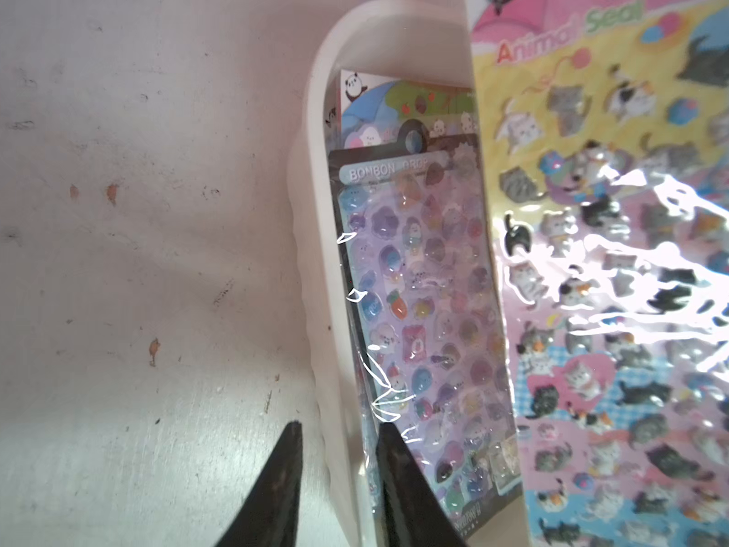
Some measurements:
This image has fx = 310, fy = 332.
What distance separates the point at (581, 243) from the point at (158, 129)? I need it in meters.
0.163m
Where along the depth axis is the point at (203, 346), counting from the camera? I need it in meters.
0.133m
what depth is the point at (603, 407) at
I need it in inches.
4.0in
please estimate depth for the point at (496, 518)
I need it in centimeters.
17.2cm
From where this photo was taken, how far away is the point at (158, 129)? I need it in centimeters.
12.5cm
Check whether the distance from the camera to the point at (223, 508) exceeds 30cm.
no
